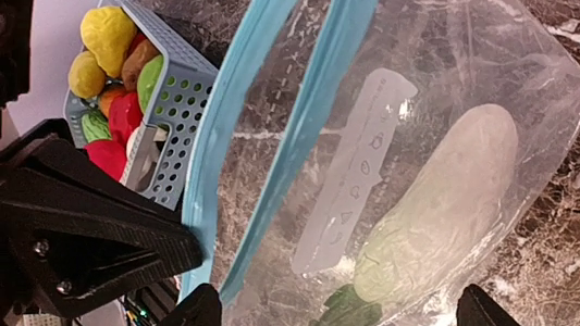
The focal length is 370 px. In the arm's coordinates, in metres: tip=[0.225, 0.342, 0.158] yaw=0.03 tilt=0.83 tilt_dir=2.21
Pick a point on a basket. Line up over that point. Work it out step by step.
Basket: at (185, 84)
Where the gripper would land: (467, 240)
Offset right in the image ≈ -0.225 m
Offset up in the image ≈ 0.128 m
Image right, in the arm's axes = (cos(yaw), sin(yaw)) = (cos(0.03), sin(0.03)) = (1.000, 0.030)
Image up, in the arm's axes = (-sin(yaw), cos(yaw)) = (-0.030, 1.000)
Move = offset right * image right + offset up * image up = -0.225 * (1.000, 0.030) + 0.128 * (-0.030, 1.000) = (-0.229, 0.121) m
Goal = tip + move = (0.225, 0.342) + (-0.229, 0.121) = (-0.004, 0.463) m
Length of the move = sqrt((-0.229)^2 + 0.121^2) = 0.259 m
Already lined up (within 0.02 m)? 0.259 >= 0.02, so no
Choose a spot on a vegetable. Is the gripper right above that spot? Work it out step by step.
Vegetable: at (85, 78)
Where the gripper would land: (467, 240)
Offset right in the image ≈ -0.408 m
Offset up in the image ≈ 0.160 m
Image right, in the arm's axes = (cos(yaw), sin(yaw)) = (cos(0.03), sin(0.03)) = (1.000, 0.030)
Image up, in the arm's axes = (-sin(yaw), cos(yaw)) = (-0.030, 1.000)
Move = offset right * image right + offset up * image up = -0.408 * (1.000, 0.030) + 0.160 * (-0.030, 1.000) = (-0.413, 0.148) m
Goal = tip + move = (0.225, 0.342) + (-0.413, 0.148) = (-0.188, 0.490) m
Length of the move = sqrt((-0.413)^2 + 0.148^2) = 0.439 m
Lined up (within 0.02 m)? 0.439 >= 0.02, so no
